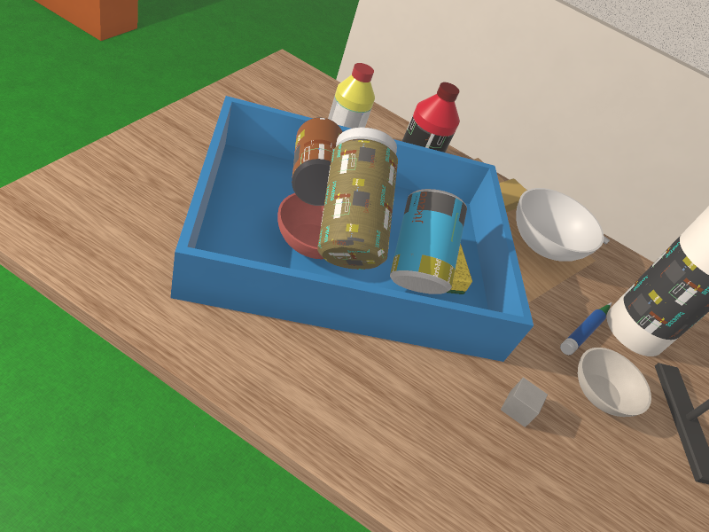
<question>Tell me how much more distant the marker seen at column 584, row 330 is than the spot at pixel column 497, row 319. Tell me briefly.</question>
<answer>That's about 112 mm.</answer>
<question>Any idea how far the marker seen at column 584, row 330 is from the bottle seen at column 354, row 98? Tell me briefly.</question>
<answer>My estimate is 452 mm.</answer>
<question>Please tell me whether the cube seen at column 524, row 402 or the bowl seen at column 613, row 383 is farther from the camera. Tell me briefly.</question>
<answer>The bowl, I'd say.</answer>
<question>Distance to the bottle seen at column 354, row 98 exceeds distance to the spot at pixel column 175, row 367 by how much? Tell me briefly.</question>
<answer>Around 260 mm deeper.</answer>
<question>So which is further, the spot at pixel column 614, row 215 or the spot at pixel column 683, row 269? Tell me briefly.</question>
<answer>Looks like the spot at pixel column 614, row 215.</answer>
<question>Checking: how far is the cube seen at column 524, row 402 from the bowl seen at column 613, row 383? Tell me briefly.</question>
<answer>Roughly 171 mm.</answer>
<question>Depth reading at the spot at pixel column 419, row 297? Tell me briefly.</question>
<answer>643 mm from the camera.</answer>
